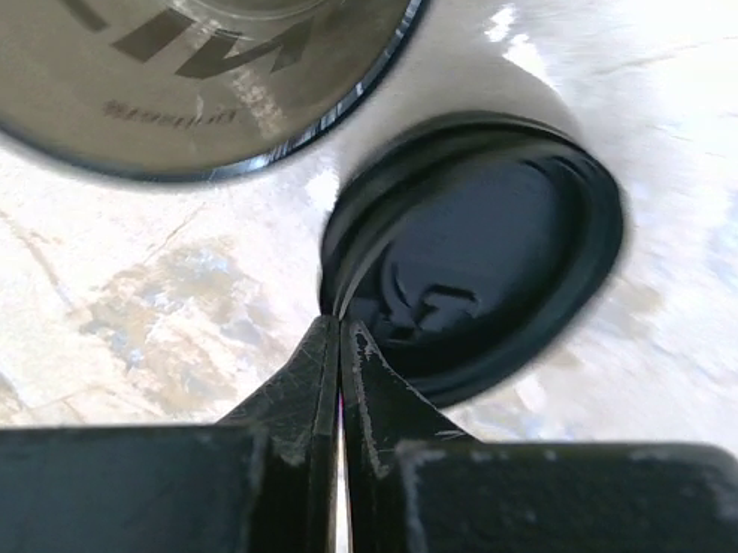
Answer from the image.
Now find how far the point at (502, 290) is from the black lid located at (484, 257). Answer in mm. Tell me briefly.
About 15mm.
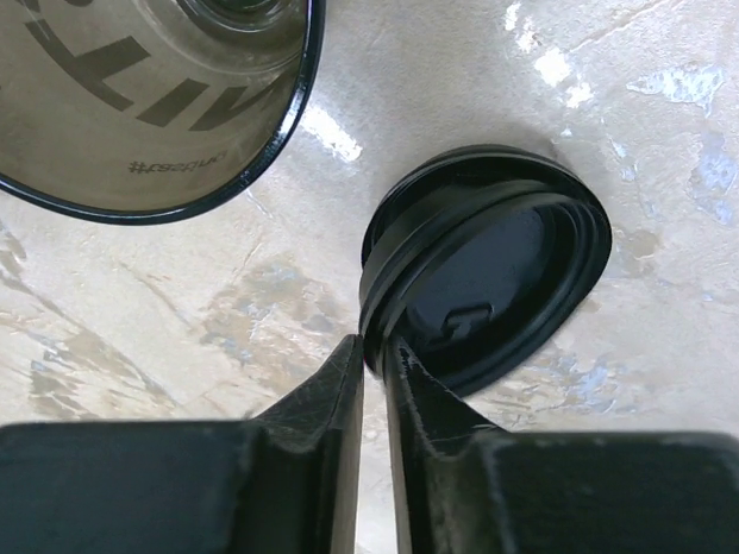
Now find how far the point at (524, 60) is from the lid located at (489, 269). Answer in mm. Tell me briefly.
About 73mm.
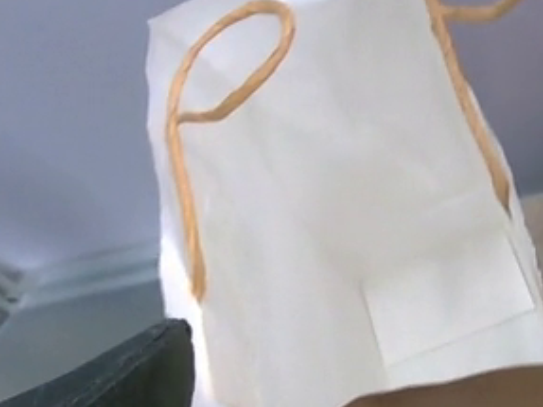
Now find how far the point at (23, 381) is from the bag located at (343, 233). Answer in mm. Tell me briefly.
About 328mm.
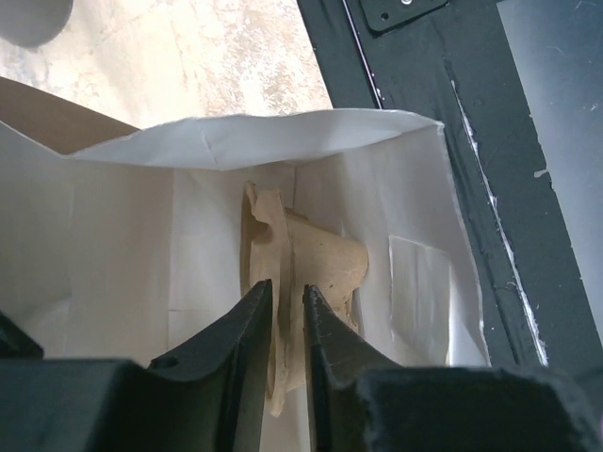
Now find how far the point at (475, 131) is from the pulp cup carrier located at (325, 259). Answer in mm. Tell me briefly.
About 258mm.
